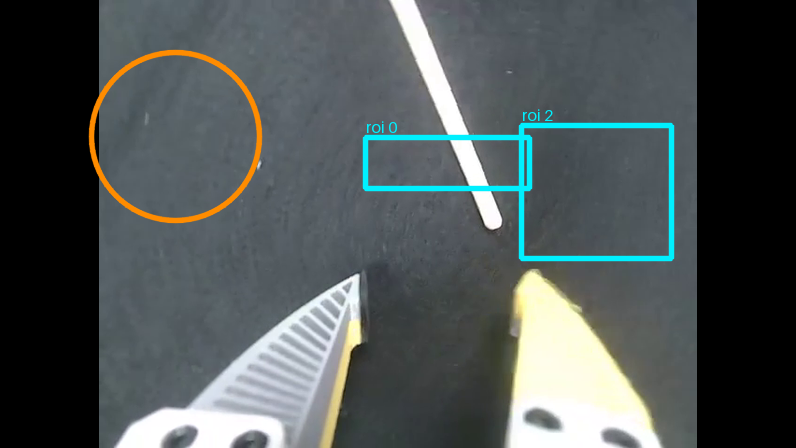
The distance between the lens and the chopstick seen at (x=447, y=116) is 14.3 cm.
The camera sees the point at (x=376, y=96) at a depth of 13.7 cm.
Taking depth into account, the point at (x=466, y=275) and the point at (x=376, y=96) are 6.6 cm apart.
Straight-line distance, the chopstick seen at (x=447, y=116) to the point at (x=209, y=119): 7.4 cm.
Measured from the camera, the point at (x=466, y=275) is 14.3 cm away.
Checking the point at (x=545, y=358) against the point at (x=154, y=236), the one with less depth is the point at (x=545, y=358).
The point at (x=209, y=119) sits 12.4 cm from the camera.
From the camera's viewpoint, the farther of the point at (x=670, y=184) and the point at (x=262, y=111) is the point at (x=670, y=184).
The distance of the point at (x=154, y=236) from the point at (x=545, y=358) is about 10.7 cm.
